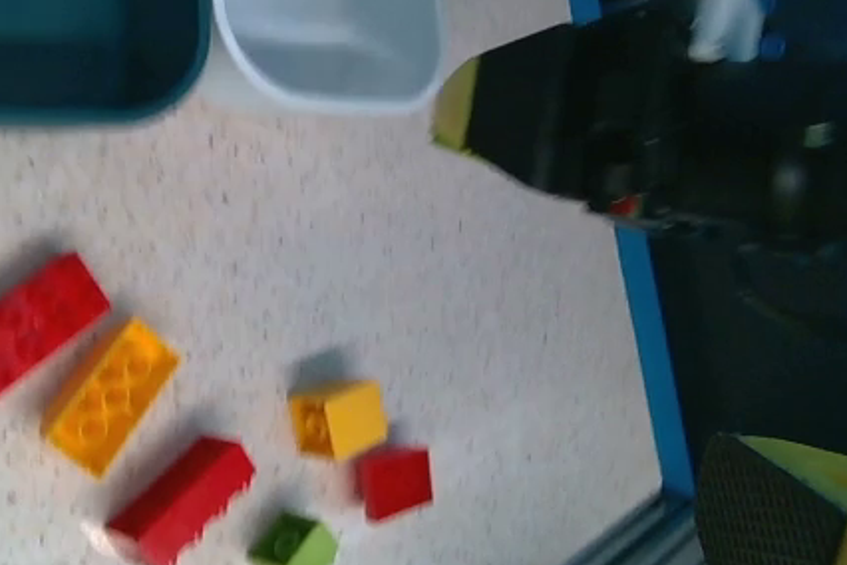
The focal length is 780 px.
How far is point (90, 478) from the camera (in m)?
0.342
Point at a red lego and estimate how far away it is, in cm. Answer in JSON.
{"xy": [58, 303], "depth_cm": 32.6}
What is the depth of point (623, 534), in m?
0.606
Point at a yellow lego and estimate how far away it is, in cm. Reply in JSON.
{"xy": [102, 402], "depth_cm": 32.9}
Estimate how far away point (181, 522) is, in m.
0.334
